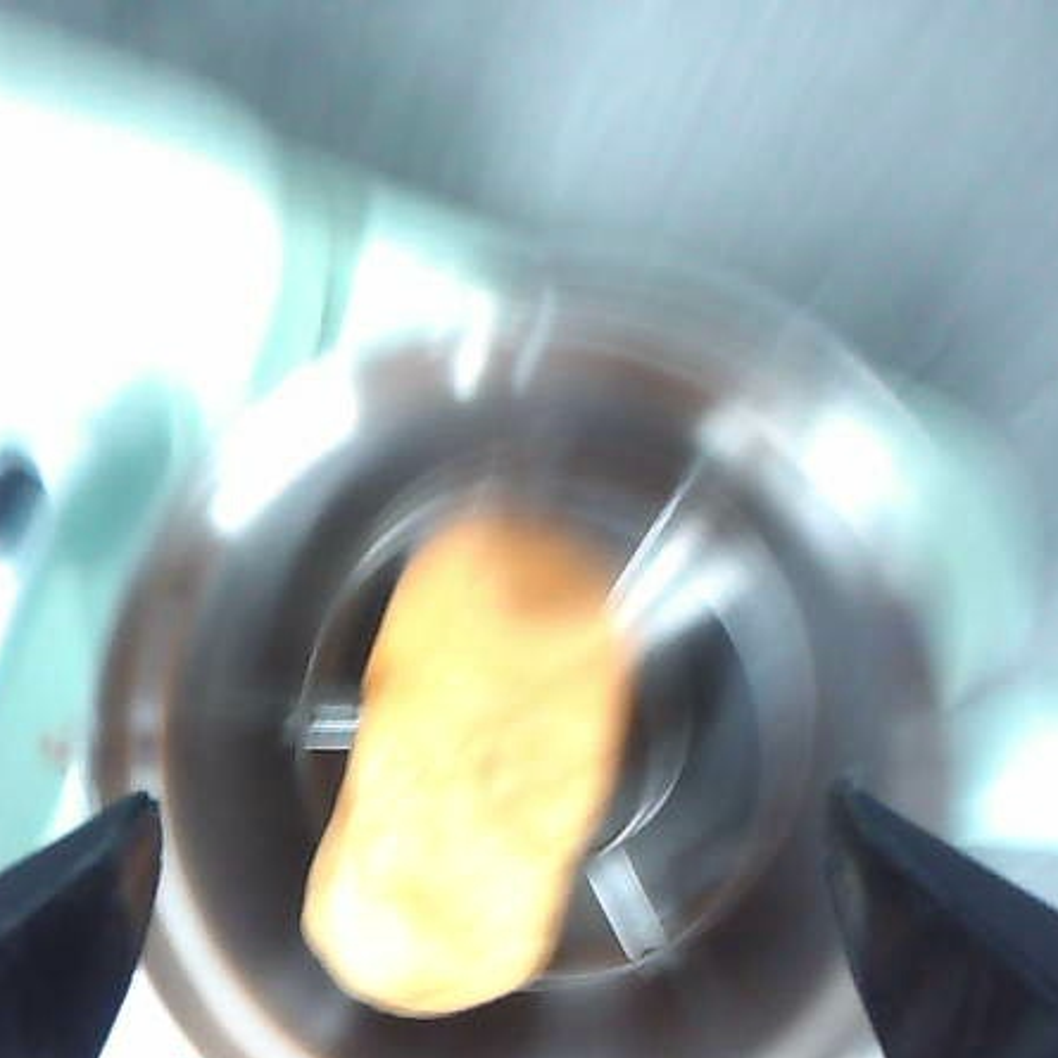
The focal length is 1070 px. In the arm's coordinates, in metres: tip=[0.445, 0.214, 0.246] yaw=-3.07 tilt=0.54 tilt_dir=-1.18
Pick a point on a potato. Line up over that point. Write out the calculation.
Potato: at (498, 688)
Where the gripper would land: (565, 785)
Error right in the image ~ -0.012 m
Error up in the image ~ 0.017 m
Image right, in the arm's axes = (cos(yaw), sin(yaw)) = (cos(-3.07), sin(-3.07)) = (-0.997, -0.072)
Image up, in the arm's axes = (-sin(yaw), cos(yaw)) = (0.072, -0.997)
Move = error right * image right + error up * image up = -0.012 * (-0.997, -0.072) + 0.017 * (0.072, -0.997) = (0.013, -0.016) m
Goal = tip + move = (0.445, 0.214) + (0.013, -0.016) = (0.458, 0.198) m
Length of the move = sqrt(0.013**2 + (-0.016)**2) = 0.021 m
Lined up to begin with (within 0.02 m)? 0.021 >= 0.02, so no
